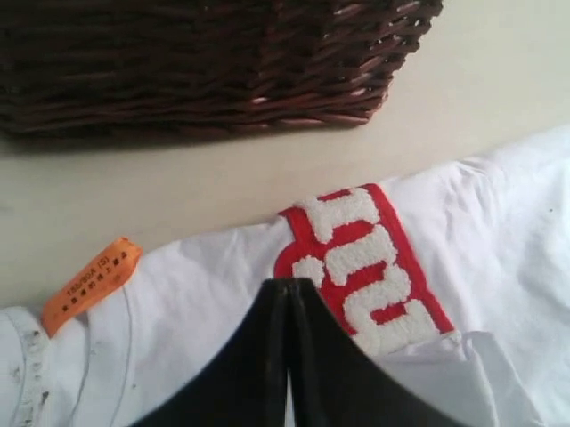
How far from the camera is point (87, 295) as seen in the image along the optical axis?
0.207 meters

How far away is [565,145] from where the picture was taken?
0.387m

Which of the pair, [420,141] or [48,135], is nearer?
[48,135]

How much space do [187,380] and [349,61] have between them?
214mm

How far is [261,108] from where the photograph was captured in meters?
0.293

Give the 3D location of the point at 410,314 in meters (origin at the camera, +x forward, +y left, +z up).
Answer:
(0.249, -0.072, -0.068)

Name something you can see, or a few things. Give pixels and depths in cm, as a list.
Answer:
- red-outlined lettering (366,268): 25.6 cm
- orange neck tag (91,282): 20.9 cm

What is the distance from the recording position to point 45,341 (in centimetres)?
19.6

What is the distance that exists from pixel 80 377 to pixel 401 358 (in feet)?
0.515

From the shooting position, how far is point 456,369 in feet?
0.692

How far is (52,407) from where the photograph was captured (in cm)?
19.1

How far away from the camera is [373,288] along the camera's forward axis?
0.253m

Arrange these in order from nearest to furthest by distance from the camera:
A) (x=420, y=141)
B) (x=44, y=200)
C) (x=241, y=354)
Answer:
(x=241, y=354), (x=44, y=200), (x=420, y=141)

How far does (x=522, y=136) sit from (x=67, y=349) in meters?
0.385

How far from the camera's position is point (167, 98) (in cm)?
26.5

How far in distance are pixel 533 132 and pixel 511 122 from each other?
0.020 m

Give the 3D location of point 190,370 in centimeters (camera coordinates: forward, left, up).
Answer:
(22.2, 4.7, -8.9)

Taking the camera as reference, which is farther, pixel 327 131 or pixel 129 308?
pixel 327 131
